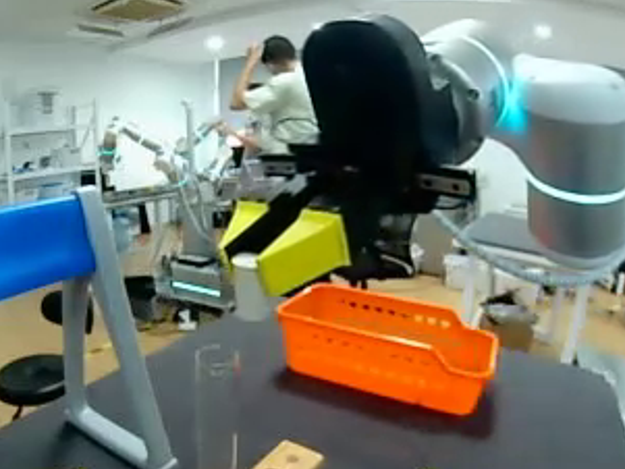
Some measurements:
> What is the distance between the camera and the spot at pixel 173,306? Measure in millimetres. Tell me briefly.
The range from the camera to the spot at pixel 173,306 is 2876mm.
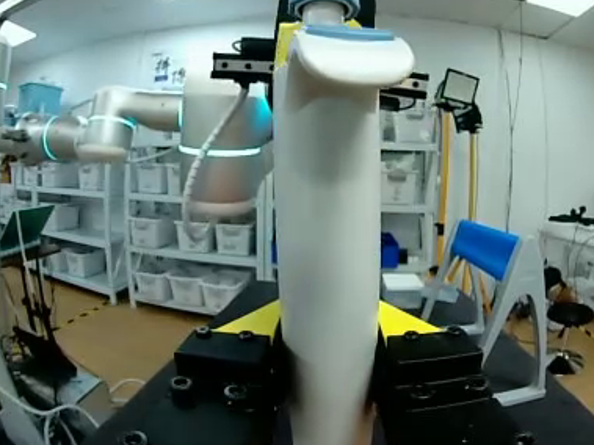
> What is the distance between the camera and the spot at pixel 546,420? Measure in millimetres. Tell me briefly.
The range from the camera to the spot at pixel 546,420 is 311mm.
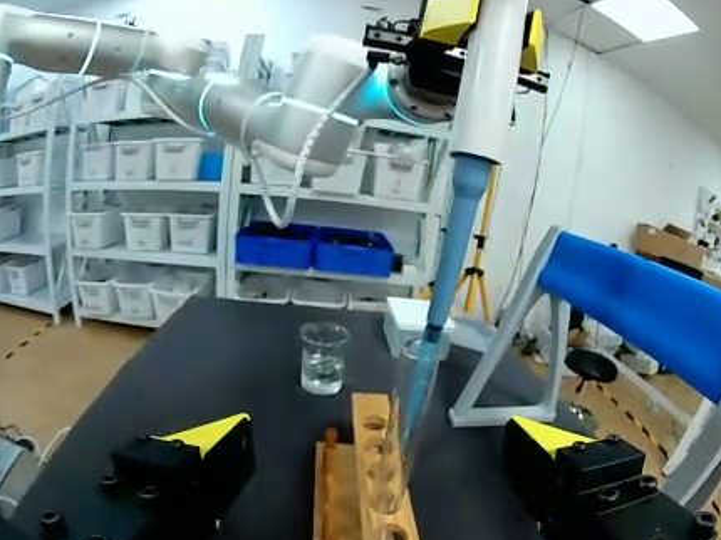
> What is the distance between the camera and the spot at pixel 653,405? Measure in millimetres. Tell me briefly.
The range from the camera to the spot at pixel 653,405 is 1685mm.
